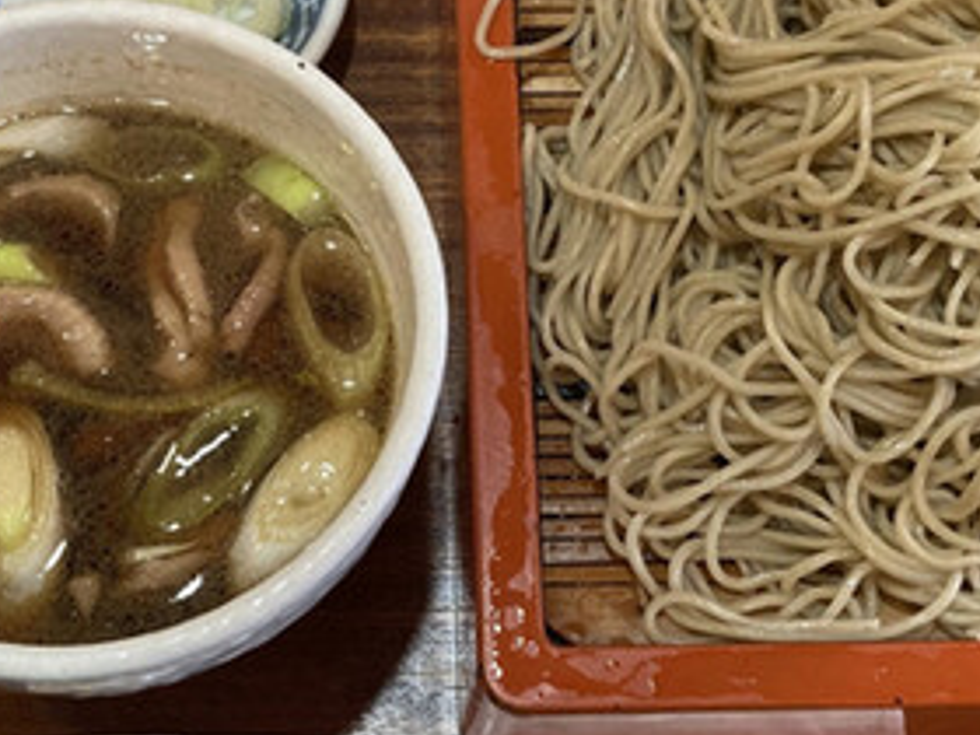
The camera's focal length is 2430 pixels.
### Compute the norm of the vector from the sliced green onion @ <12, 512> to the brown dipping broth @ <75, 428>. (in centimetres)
About 1.9 cm.

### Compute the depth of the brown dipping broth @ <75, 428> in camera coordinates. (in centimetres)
Maybe 39.7 cm.

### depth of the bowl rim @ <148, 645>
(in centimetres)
Roughly 36.1 cm.

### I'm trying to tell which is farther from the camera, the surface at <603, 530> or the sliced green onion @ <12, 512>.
Farther: the surface at <603, 530>

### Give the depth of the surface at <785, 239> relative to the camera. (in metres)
That's 0.467 m.

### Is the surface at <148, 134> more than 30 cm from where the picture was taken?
Yes.

